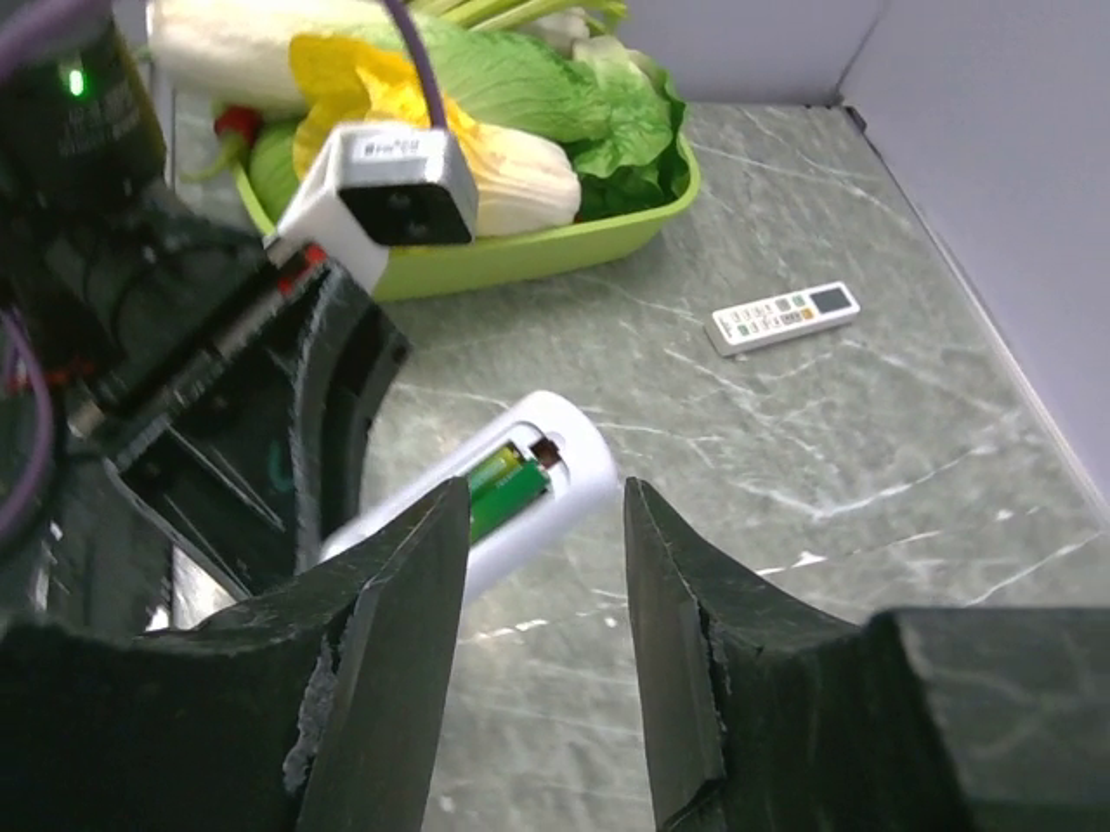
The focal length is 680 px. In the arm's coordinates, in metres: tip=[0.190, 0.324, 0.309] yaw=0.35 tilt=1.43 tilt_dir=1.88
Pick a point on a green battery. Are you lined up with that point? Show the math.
Green battery: pixel (514, 493)
Spot straight below the gripper: (443, 701)
Offset right in the picture ≈ 0.002 m
Offset up in the picture ≈ 0.028 m
Picture right, in the arm's axes = (cos(yaw), sin(yaw)) = (cos(0.35), sin(0.35)) = (0.939, 0.343)
Picture up, in the arm's axes = (-sin(yaw), cos(yaw)) = (-0.343, 0.939)
Move = offset right · picture right + offset up · picture up = 0.002 · (0.939, 0.343) + 0.028 · (-0.343, 0.939) = (-0.008, 0.027) m
New position = tip + move = (0.190, 0.324) + (-0.008, 0.027) = (0.182, 0.351) m
Length of the move = √((-0.008)² + 0.027²) = 0.028 m
Lined up (within 0.02 m)? 0.028 ≥ 0.02, so no
